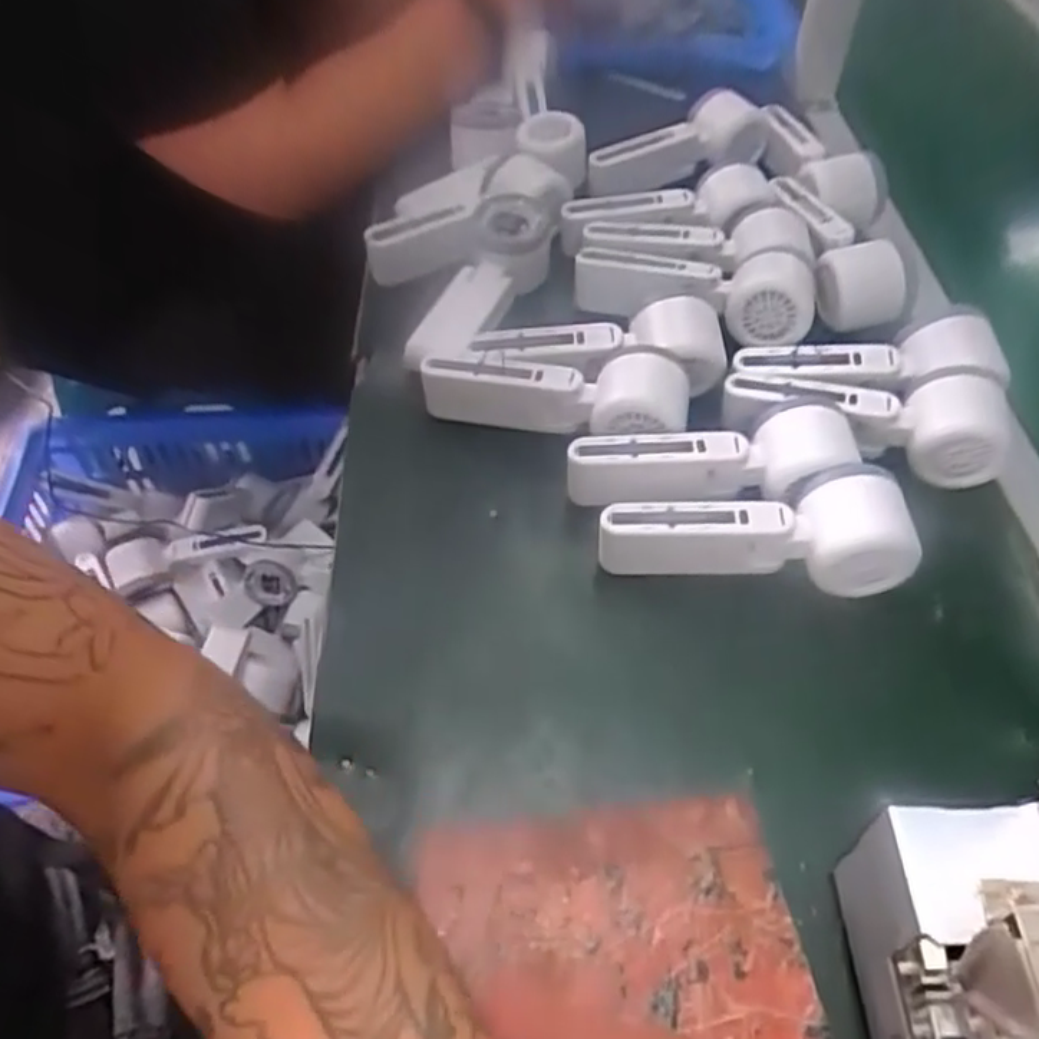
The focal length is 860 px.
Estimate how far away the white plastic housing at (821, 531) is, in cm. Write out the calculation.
Edge pixels: (601, 569), (913, 523)
True size ~ 17.1 cm
Apparent size = sqrt((913 - 601)**2 + (569 - 523)**2) = 315 px
Depth = focal length * true size / apparent size = 860 * 17.1 / 315 = 46.7 cm
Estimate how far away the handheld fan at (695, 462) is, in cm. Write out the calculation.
Edge pixels: (567, 484), (857, 444)
True size ~ 17.0 cm
Apparent size = sqrt((857 - 567)**2 + (484 - 444)**2) = 293 px
Depth = focal length * true size / apparent size = 860 * 17.0 / 293 = 49.9 cm
